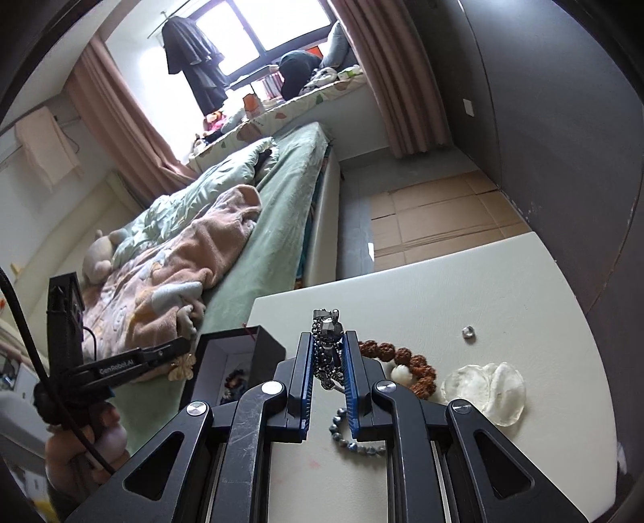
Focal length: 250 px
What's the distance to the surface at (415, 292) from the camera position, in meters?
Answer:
I'd say 0.279m.
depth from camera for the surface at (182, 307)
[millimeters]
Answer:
Its depth is about 383mm.
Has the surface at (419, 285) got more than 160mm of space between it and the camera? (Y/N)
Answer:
Y
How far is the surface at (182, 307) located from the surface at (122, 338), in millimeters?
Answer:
I'd say 164mm.
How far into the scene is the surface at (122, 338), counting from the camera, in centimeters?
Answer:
It's roughly 35.3cm from the lens.
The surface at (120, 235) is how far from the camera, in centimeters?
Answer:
Its depth is about 112.1cm.
